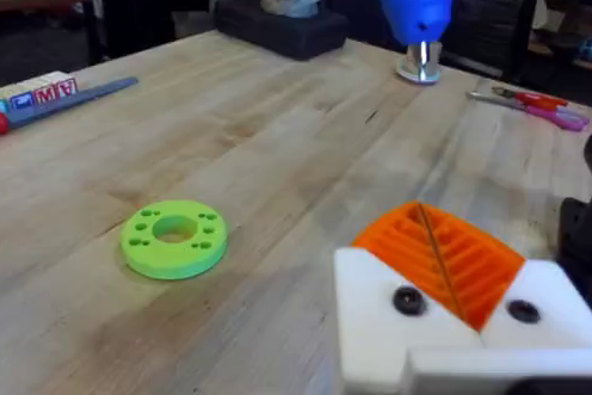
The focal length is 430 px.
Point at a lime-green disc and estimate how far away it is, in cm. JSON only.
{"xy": [176, 230], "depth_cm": 40.1}
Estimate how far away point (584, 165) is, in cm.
62.8
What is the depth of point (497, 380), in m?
0.087
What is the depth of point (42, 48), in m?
2.918
